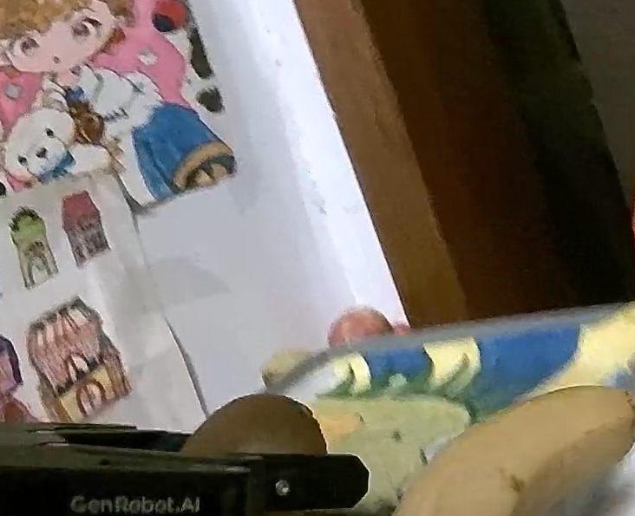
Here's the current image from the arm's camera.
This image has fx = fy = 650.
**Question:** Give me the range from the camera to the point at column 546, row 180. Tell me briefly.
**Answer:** 75.9 centimeters.

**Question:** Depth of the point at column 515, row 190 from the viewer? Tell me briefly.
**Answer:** Looks like 72.1 centimeters.

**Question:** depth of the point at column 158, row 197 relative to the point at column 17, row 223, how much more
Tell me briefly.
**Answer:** The gap is 9.2 centimeters.

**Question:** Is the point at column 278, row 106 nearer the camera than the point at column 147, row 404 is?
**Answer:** no

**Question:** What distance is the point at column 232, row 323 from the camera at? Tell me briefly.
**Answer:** The camera is 63.9 centimeters from the point at column 232, row 323.

